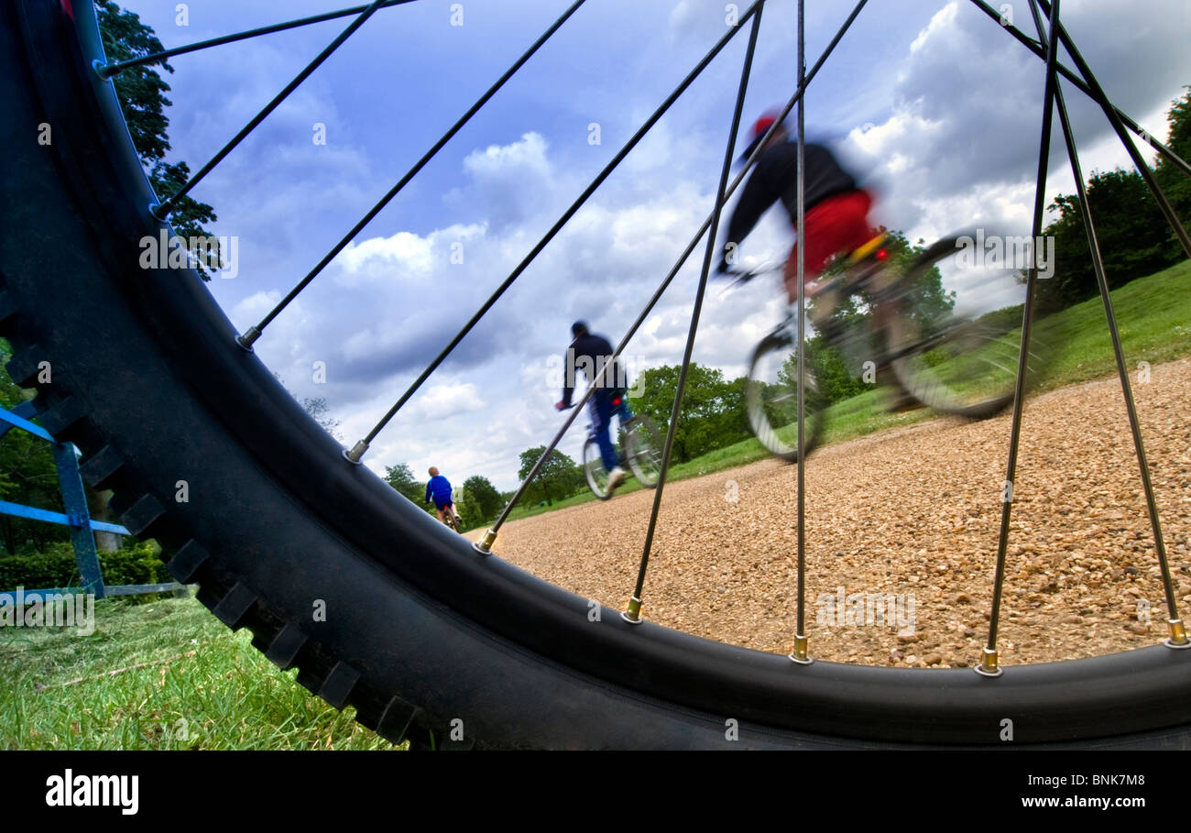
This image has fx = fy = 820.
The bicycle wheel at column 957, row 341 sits 3.40m from the camera.
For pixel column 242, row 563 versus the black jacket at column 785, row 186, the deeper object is the black jacket at column 785, row 186.
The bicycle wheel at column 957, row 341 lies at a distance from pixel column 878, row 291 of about 0.43m.
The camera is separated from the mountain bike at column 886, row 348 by 3.43m.
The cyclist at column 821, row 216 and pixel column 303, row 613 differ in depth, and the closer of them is pixel column 303, row 613.
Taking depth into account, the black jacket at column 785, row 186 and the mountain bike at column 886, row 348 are 0.93m apart.
